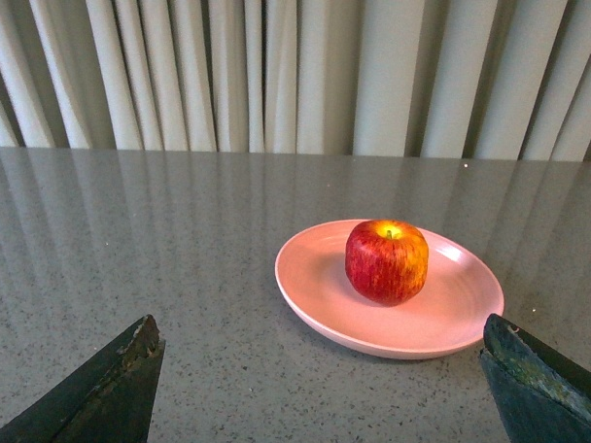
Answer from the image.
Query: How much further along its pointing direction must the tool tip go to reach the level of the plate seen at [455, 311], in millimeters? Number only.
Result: 175
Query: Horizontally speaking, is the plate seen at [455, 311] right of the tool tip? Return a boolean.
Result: true
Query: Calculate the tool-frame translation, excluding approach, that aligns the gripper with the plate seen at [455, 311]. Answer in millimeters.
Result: 140 to the right, 148 down
